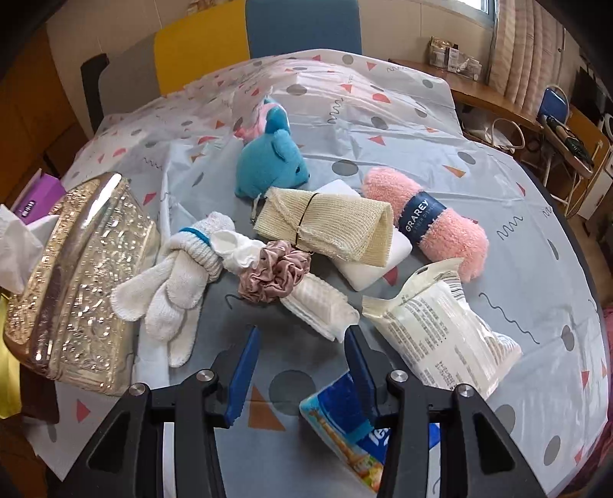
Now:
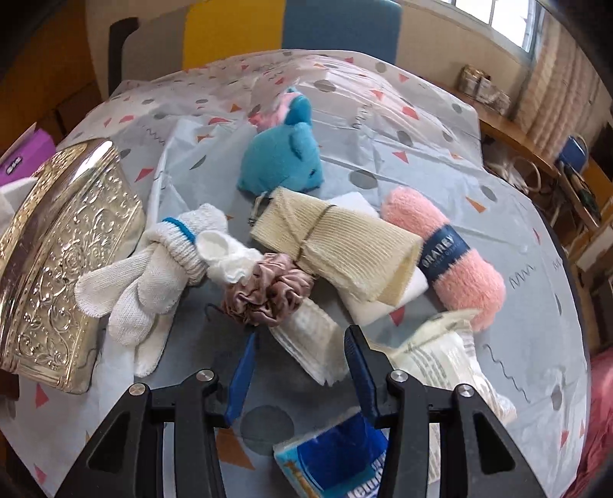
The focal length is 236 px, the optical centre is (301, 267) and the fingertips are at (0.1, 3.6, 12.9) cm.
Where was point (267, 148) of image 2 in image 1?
[255, 157]
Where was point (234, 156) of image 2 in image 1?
[228, 168]
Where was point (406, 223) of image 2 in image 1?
[384, 197]
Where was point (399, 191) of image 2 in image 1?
[374, 171]
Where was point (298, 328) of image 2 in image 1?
[304, 295]
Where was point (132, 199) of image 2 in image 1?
[147, 220]
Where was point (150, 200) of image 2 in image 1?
[161, 219]
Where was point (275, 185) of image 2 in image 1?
[267, 187]
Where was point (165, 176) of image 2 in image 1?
[169, 197]
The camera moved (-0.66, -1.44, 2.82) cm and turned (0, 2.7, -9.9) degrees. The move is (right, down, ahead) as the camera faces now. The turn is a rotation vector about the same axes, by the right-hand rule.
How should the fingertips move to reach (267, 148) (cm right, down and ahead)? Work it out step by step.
In image 1: (255, 157)
Lens distortion: too large to triangulate
Depth ≈ 16.0 cm
Right of the camera ≈ -2.6 cm
Down from the camera ≈ -9.0 cm
Offset = (right, down, depth) − fingertips = (-2.6, -9.0, 16.0) − (0.1, 3.6, 12.9) = (-2.7, -12.6, 3.1) cm
Is that point where the fingertips would close? no
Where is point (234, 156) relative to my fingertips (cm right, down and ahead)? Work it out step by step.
In image 1: (228, 168)
Lens distortion: too large to triangulate
Depth ≈ 22.1 cm
Right of the camera ≈ -7.0 cm
Down from the camera ≈ -11.7 cm
Offset = (right, down, depth) − fingertips = (-7.0, -11.7, 22.1) − (0.1, 3.6, 12.9) = (-7.1, -15.3, 9.2) cm
Is that point where the fingertips would close? no
